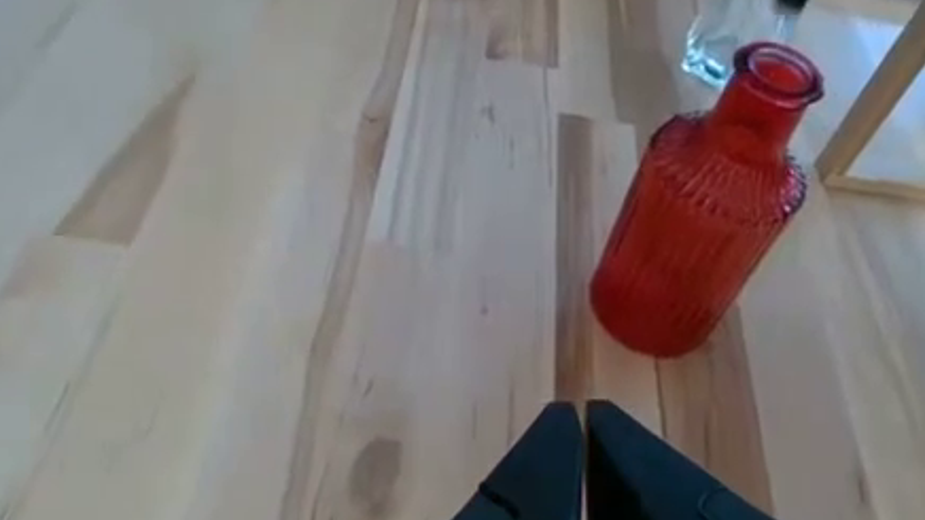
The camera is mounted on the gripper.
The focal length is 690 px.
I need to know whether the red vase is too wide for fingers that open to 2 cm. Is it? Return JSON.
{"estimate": true}
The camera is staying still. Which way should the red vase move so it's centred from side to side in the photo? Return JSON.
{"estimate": "left"}
